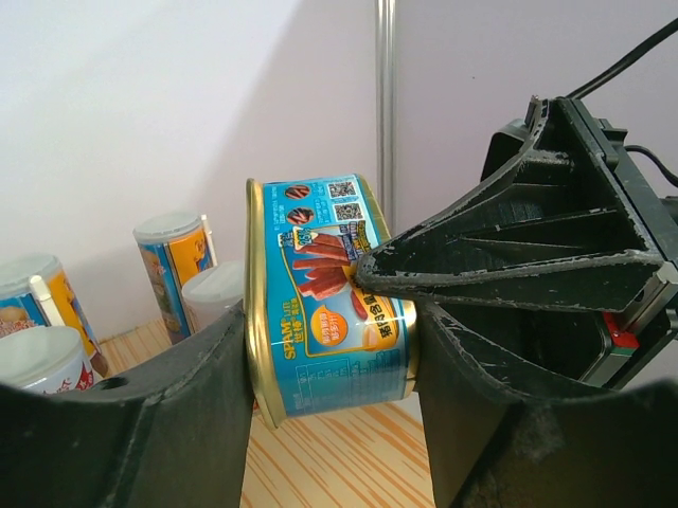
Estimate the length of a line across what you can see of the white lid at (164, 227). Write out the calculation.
Actual size ≈ 6.2 cm
Edges: (135, 238), (198, 215)
Apparent size = √((198 − 135)² + (238 − 215)²) = 67 px
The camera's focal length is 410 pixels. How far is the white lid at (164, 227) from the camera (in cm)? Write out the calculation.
Depth = focal length × actual size / apparent size = 410 × 6.2 / 67 = 37.9 cm
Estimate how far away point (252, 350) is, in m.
0.12
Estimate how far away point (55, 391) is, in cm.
25.4
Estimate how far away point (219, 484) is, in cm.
9.3
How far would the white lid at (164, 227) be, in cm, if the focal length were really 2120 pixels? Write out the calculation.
Depth = focal length × actual size / apparent size = 2120 × 6.2 / 67 = 196.2 cm
